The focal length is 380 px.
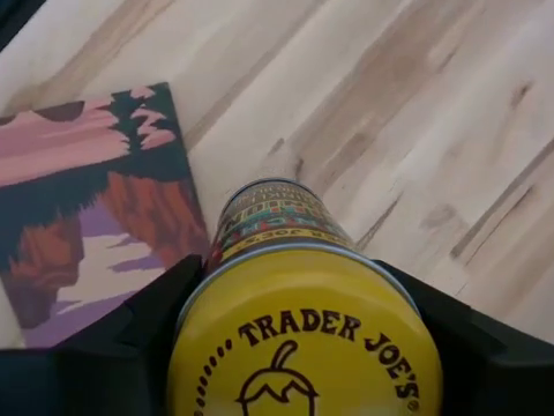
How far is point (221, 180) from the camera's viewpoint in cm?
28.9

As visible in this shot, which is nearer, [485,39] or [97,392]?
[97,392]

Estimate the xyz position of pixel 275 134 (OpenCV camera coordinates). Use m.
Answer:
(-0.002, -0.057, 0.294)

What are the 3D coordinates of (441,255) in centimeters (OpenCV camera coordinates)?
(14.3, 4.2, 33.7)

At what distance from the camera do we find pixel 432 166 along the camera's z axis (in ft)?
1.063

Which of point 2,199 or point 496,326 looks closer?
point 496,326

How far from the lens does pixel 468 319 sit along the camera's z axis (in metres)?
0.073

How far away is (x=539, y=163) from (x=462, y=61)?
116 millimetres

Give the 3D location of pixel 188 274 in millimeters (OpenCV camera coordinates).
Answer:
(-22, 16, 90)

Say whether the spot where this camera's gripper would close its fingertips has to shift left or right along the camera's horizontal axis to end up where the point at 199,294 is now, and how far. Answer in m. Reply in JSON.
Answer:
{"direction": "left", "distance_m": 0.018}

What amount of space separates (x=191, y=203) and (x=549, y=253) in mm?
328

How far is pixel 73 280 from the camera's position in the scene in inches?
10.57

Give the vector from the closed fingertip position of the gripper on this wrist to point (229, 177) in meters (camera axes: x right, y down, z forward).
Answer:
(-0.041, -0.043, 0.181)

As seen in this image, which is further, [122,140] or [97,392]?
[122,140]

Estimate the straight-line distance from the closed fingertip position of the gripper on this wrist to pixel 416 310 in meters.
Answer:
0.044

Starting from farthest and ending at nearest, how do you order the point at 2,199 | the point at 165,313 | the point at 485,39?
1. the point at 485,39
2. the point at 2,199
3. the point at 165,313

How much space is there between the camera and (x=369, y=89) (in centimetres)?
30.5

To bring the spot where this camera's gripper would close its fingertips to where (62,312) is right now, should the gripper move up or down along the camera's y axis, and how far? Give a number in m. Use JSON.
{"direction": "down", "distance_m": 0.060}

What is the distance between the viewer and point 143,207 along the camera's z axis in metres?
0.273

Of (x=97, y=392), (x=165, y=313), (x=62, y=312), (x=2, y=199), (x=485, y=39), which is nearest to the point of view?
(x=97, y=392)

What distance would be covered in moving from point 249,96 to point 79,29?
0.427ft

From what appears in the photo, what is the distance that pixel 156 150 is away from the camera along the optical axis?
270 millimetres

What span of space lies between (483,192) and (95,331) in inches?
13.69

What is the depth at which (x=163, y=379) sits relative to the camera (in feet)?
0.221

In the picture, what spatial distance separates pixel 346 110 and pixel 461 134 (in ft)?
0.338

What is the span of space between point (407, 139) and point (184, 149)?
0.597 feet

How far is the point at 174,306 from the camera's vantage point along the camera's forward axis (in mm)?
73
